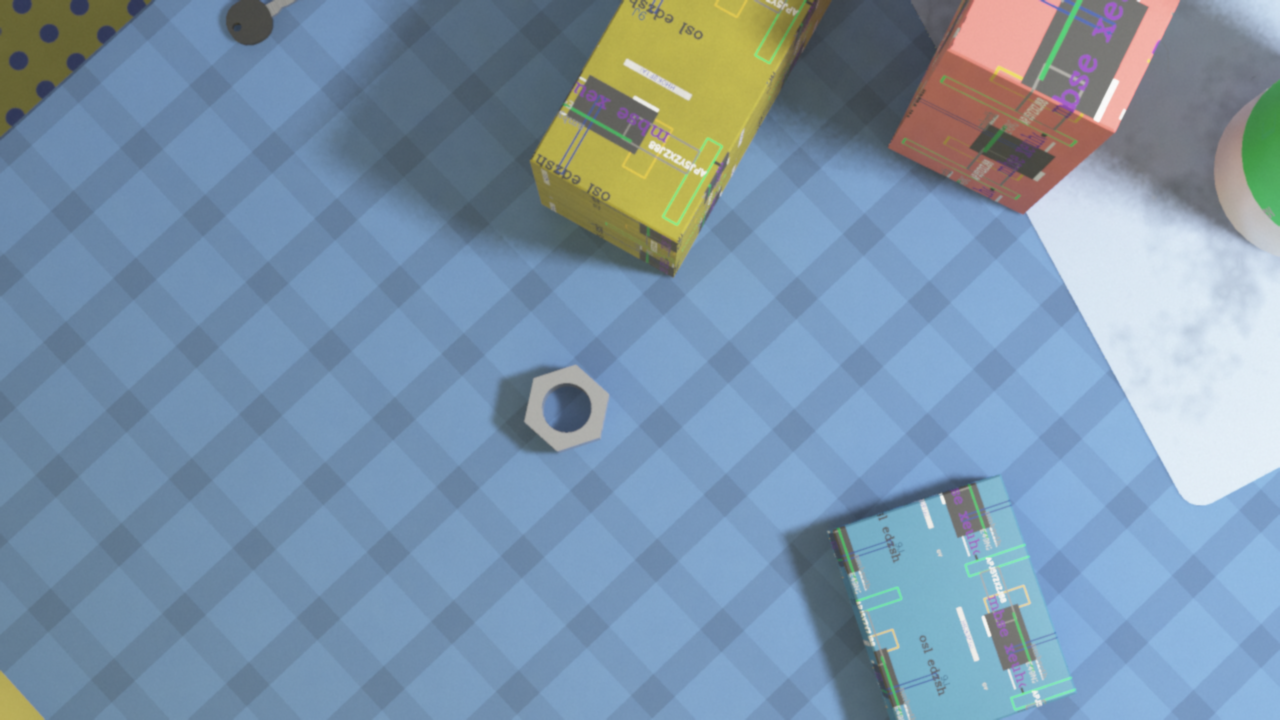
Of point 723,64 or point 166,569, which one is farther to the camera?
point 166,569

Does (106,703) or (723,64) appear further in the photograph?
(106,703)

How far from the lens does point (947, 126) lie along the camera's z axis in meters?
0.793

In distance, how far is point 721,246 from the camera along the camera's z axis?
0.866m

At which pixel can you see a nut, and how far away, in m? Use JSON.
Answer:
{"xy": [551, 385], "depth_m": 0.843}

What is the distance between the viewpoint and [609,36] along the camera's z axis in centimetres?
77.6

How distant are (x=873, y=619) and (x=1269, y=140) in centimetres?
24.6

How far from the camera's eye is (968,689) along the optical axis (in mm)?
820

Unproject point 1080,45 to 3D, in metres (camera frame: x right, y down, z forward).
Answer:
(0.153, -0.109, 0.702)

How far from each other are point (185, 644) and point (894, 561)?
0.977ft

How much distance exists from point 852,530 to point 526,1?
0.268 metres

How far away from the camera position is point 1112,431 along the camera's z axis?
858 mm

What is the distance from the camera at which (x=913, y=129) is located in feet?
2.694

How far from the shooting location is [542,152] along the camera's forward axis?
0.772 m

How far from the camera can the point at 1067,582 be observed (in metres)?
0.852

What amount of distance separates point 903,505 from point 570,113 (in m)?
0.219

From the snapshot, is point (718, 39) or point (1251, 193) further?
point (1251, 193)

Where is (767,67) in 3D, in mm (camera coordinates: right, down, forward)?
(49, -112, 775)
